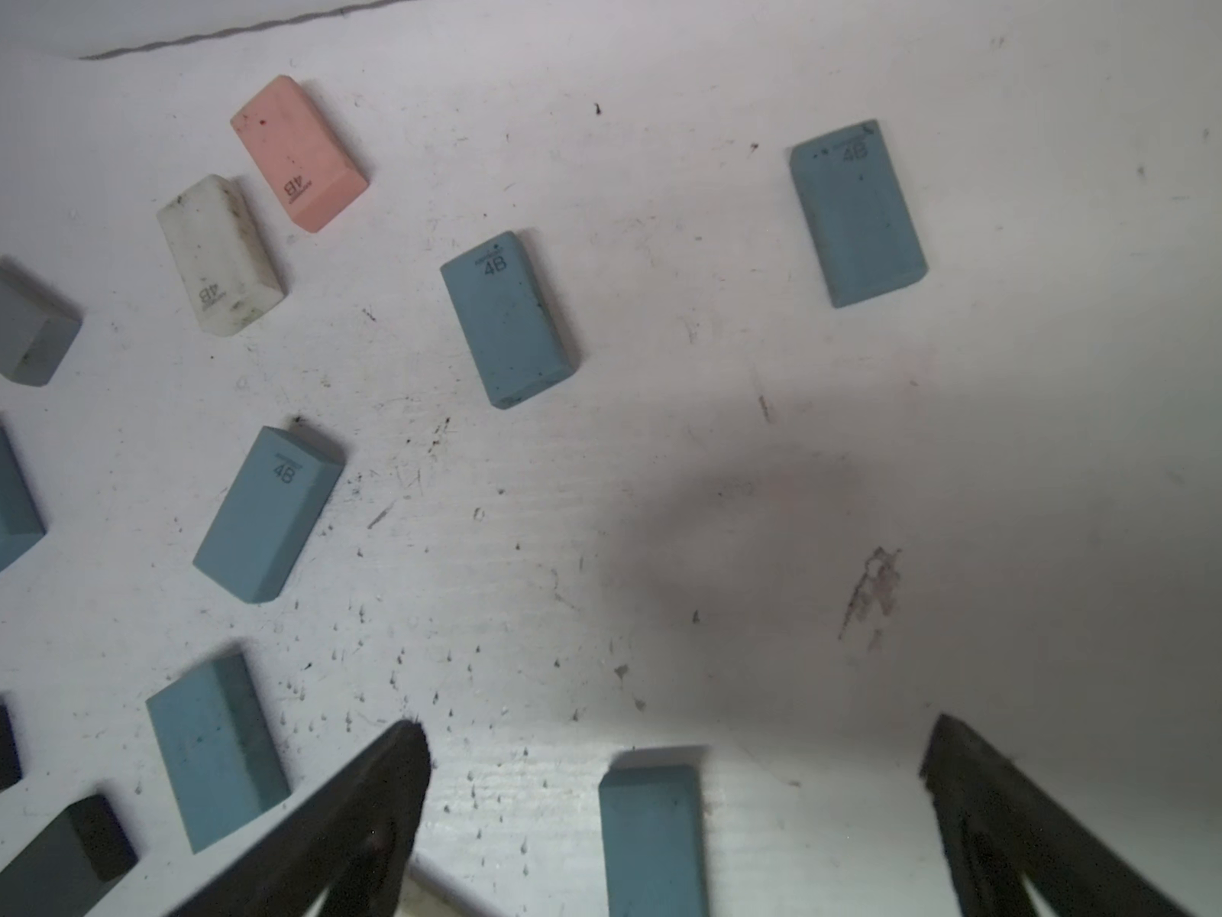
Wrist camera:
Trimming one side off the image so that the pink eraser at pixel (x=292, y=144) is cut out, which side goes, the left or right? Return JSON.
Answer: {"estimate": "left"}
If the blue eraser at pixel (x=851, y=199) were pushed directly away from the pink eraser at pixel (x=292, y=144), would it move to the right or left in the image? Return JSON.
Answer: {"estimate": "right"}
